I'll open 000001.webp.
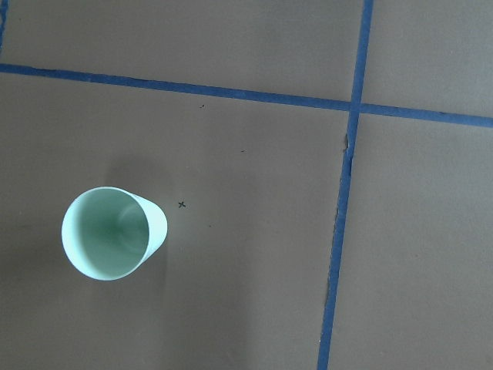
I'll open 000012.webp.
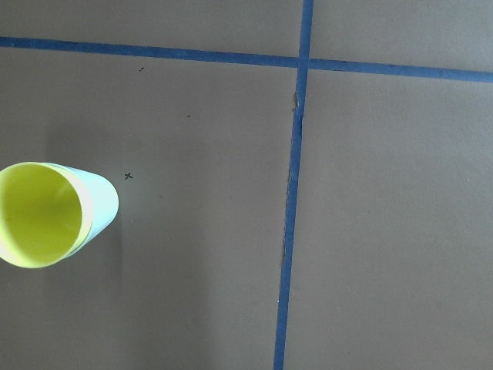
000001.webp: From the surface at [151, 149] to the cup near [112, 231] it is 9.4 cm.
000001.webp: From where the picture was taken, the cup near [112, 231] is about 36.7 cm away.
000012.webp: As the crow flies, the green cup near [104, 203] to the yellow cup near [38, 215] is 6.5 cm.
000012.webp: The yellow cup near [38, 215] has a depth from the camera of 32.3 cm.
